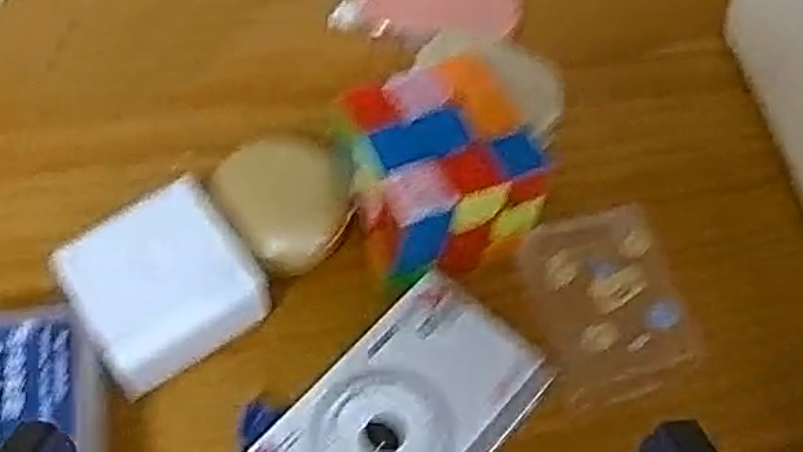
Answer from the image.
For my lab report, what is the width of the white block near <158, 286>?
0.057 m

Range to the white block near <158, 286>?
0.266 m

